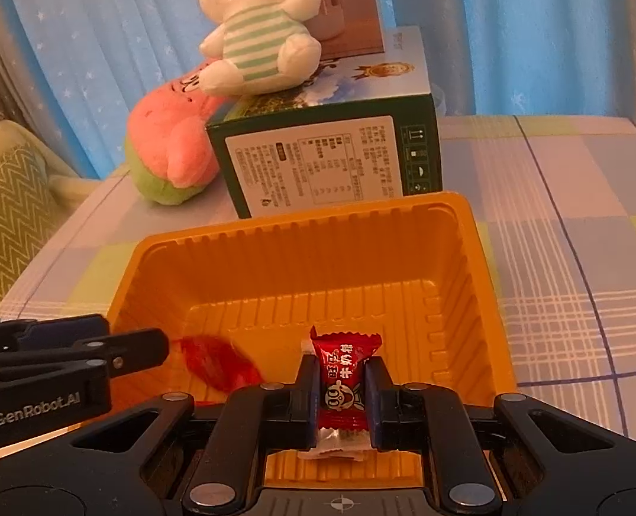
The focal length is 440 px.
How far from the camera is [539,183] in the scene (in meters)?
0.42

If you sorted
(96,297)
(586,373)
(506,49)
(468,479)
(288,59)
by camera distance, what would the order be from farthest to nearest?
(506,49), (96,297), (288,59), (586,373), (468,479)

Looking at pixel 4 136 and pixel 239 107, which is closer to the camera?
pixel 239 107

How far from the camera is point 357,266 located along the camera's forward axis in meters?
0.35

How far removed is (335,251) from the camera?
13.47 inches

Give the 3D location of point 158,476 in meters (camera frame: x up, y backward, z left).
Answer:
(-0.037, -0.066, 0.028)

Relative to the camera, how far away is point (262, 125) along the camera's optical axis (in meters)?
0.37

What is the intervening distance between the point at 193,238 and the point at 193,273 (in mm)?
35

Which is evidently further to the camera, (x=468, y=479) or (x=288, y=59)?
(x=288, y=59)

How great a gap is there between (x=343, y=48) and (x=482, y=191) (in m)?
0.21

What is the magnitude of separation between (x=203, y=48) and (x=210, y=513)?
41.4cm

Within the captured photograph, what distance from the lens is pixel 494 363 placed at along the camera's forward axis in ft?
0.71

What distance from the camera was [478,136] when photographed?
0.51 meters

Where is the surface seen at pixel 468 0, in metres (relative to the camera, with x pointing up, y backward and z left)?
(0.355, -0.510, -0.201)

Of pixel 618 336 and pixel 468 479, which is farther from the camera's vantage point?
pixel 618 336

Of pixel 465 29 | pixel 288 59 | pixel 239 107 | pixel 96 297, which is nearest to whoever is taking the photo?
pixel 288 59

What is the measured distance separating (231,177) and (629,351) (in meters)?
0.37

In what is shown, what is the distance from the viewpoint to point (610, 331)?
273mm

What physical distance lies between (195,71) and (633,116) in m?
0.59

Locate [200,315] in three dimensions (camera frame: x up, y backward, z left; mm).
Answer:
(-50, -378, 103)

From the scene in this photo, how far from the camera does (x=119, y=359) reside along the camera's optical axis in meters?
0.17

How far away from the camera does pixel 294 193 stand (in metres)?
0.41

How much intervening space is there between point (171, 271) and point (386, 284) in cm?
18.1
